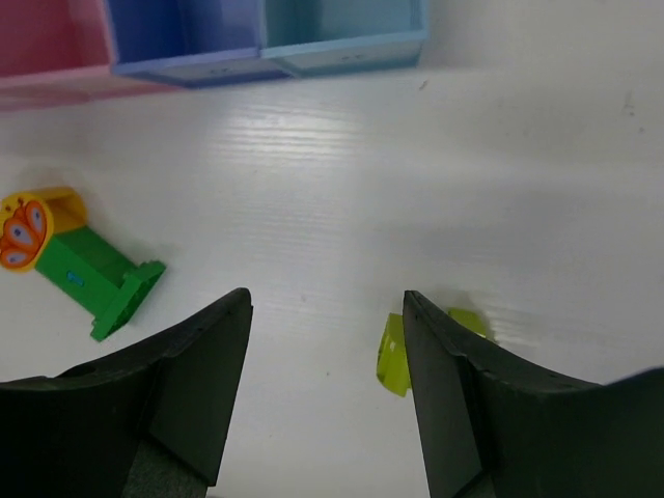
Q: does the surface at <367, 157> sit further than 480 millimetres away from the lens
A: no
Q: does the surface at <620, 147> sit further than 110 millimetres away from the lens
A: yes
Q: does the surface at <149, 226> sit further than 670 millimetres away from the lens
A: no
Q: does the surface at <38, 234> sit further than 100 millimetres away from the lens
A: yes
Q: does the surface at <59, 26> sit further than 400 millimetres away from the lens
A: no
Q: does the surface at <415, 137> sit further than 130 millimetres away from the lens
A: yes
